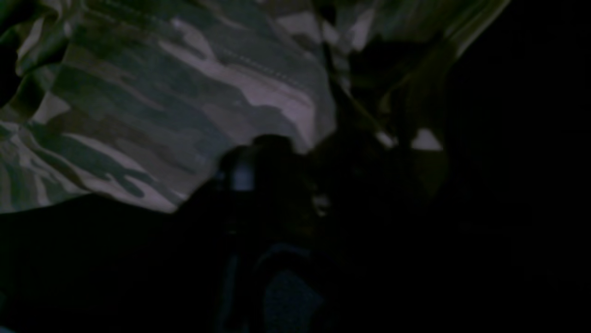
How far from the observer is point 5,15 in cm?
14.5

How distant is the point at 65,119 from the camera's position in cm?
10.6
